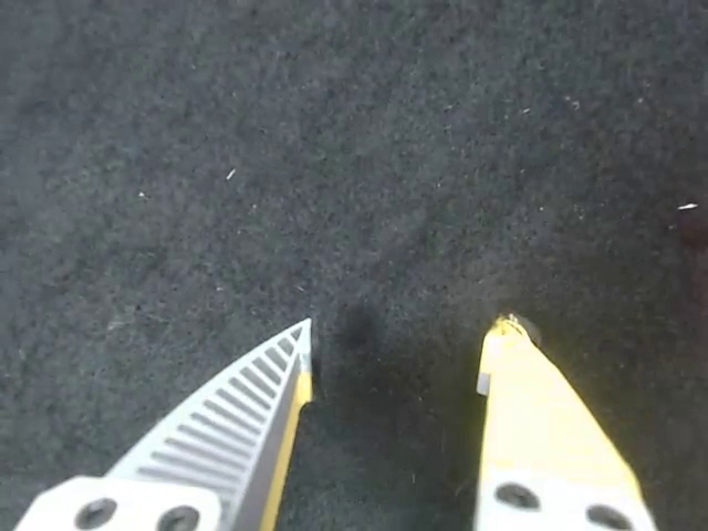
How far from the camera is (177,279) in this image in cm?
13.4

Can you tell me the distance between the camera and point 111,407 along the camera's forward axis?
0.445ft

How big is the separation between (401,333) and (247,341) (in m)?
0.041

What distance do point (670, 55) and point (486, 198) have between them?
0.060 metres

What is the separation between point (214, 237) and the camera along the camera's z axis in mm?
133

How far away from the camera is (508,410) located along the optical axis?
3.67 inches

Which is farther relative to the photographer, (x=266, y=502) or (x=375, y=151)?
(x=375, y=151)

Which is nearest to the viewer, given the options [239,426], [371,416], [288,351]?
[239,426]

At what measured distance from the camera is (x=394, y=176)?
5.20 inches

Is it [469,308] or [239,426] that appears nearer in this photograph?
[239,426]

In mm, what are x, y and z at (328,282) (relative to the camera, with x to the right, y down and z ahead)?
(-4, 6, 134)

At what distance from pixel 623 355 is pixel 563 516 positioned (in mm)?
80

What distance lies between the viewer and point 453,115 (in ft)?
0.431

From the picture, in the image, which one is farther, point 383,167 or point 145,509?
point 383,167

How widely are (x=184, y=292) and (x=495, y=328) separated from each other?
0.082 meters

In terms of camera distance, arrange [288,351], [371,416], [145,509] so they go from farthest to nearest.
1. [371,416]
2. [288,351]
3. [145,509]

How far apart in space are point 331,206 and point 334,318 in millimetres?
30

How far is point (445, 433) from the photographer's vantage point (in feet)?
0.446

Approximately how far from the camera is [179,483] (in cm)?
7.8

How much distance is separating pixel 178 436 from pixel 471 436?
0.081m

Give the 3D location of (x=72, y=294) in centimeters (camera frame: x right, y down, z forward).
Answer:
(-7.1, 0.9, 13.4)

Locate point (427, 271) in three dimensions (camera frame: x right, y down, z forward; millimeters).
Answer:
(23, 3, 133)

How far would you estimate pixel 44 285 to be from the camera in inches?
5.26
